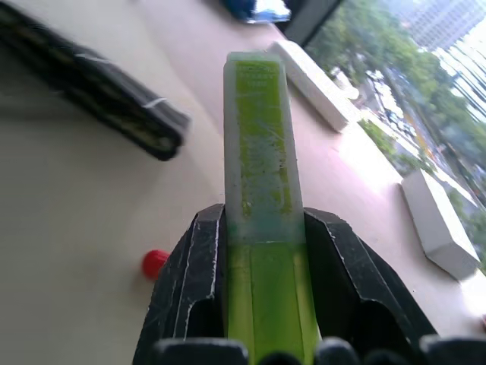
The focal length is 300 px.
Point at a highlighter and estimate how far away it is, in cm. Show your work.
Position in the image: (258, 175)
Edges: (225, 208), (302, 207)
Apparent size = sqrt((302 - 225)^2 + (208 - 207)^2) = 77 px
Real size ≈ 2.3 cm
Depth = focal length * real size / apparent size = 300 * 2.3 / 77 = 9.0 cm
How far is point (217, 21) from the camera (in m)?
0.458
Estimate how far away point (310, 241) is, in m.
0.084
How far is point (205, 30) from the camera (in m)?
0.412
